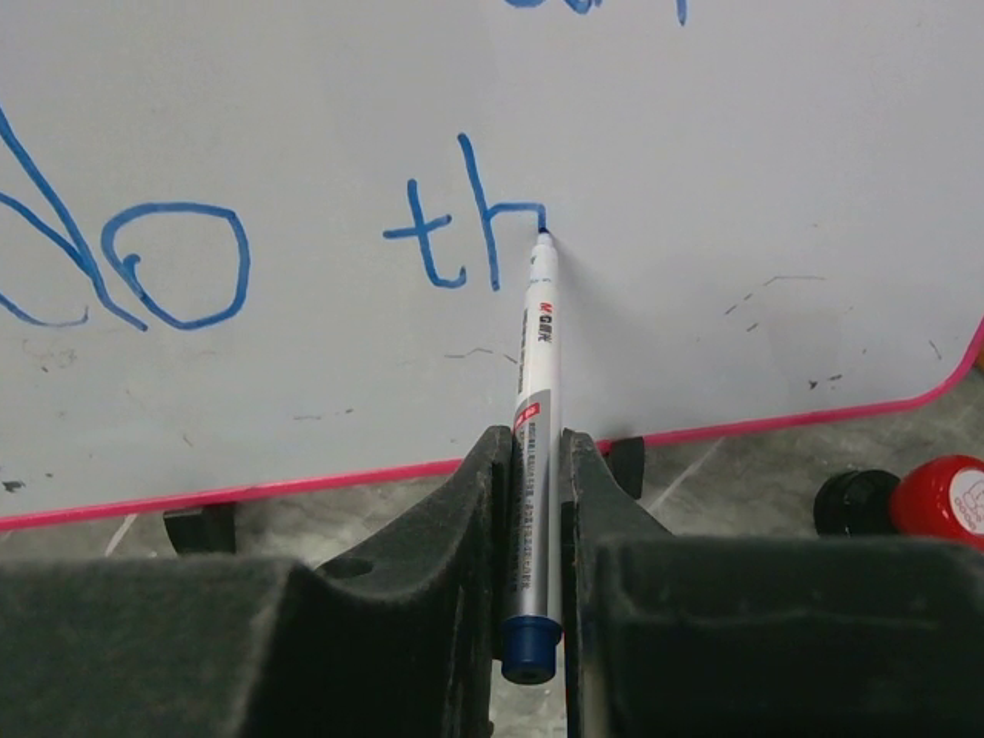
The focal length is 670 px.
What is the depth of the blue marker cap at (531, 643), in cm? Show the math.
Real span ≈ 1.0 cm
Edges: (530, 685), (533, 616)
Span in the image = √((533 - 530)² + (685 - 616)²) = 69 px
Depth = focal length × real span / span in the image = 670 × 1.0 / 69 = 9.7 cm
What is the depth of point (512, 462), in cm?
13.3
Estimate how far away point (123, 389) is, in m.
0.20
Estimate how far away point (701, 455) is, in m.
0.30
